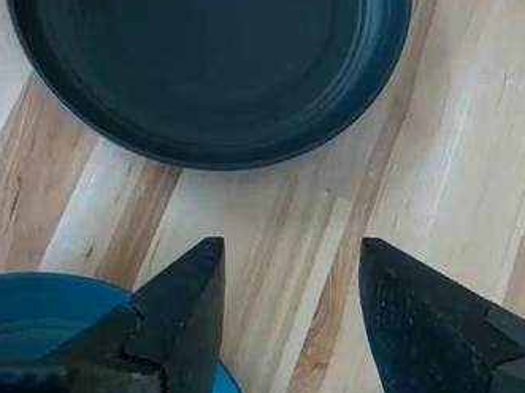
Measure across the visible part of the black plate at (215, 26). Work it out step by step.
Actual span: about 18.7 cm
Edge pixels: (16, 26), (406, 26)
Apparent span = 406 - 16 = 390 px
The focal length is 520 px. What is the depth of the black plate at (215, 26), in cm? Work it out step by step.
Depth = focal length * actual span / apparent span = 520 * 18.7 / 390 = 24.9 cm
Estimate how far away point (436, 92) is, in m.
0.284
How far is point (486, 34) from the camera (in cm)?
29.5
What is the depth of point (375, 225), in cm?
26.8
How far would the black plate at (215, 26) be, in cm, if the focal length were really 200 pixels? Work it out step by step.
Depth = focal length * actual span / apparent span = 200 * 18.7 / 390 = 9.6 cm
